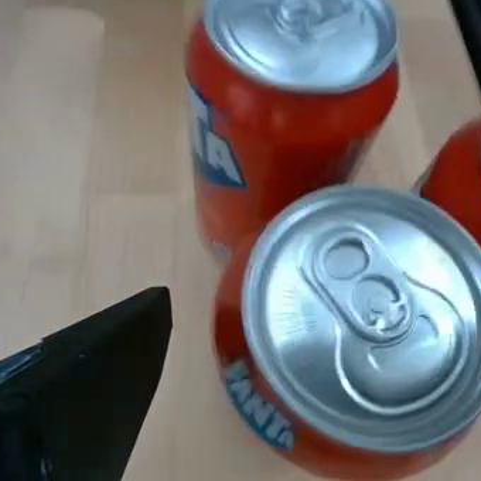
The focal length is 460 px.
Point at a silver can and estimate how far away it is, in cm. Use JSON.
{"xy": [302, 26], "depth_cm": 12.5}
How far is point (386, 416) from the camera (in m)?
0.082
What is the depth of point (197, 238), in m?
0.226
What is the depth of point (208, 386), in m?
0.197
